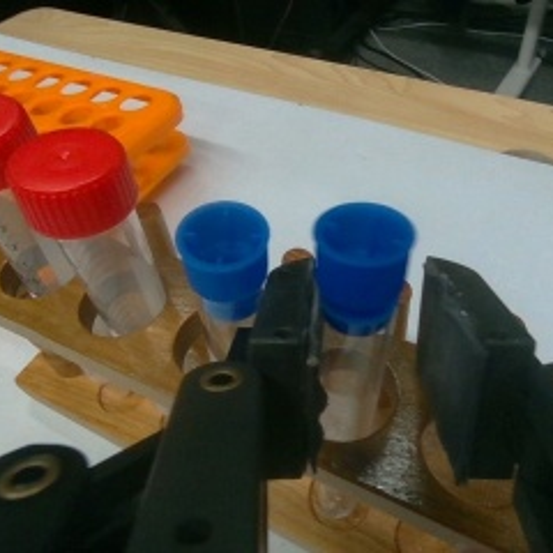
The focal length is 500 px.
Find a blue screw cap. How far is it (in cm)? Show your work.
Location: (362, 231)
Endpoints: (364, 203), (364, 335)
Apparent size = 335 - 203 = 132 px
Physical size ~ 2.0 cm
Depth = focal length * physical size / apparent size = 500 * 2.0 / 132 = 7.6 cm
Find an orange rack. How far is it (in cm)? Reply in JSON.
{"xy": [67, 97], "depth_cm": 27.3}
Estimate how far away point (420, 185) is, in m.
0.279
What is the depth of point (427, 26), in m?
1.810
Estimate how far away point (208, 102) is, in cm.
35.1
